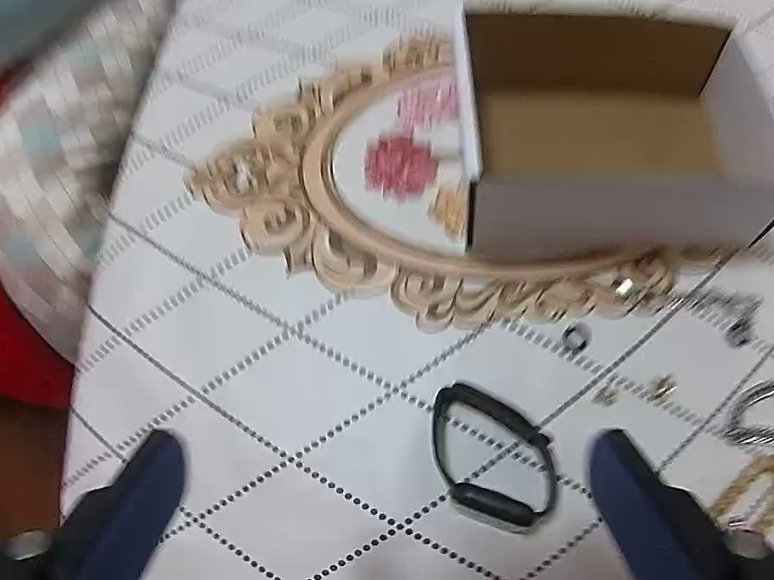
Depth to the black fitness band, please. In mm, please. 215
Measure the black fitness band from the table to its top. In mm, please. 23
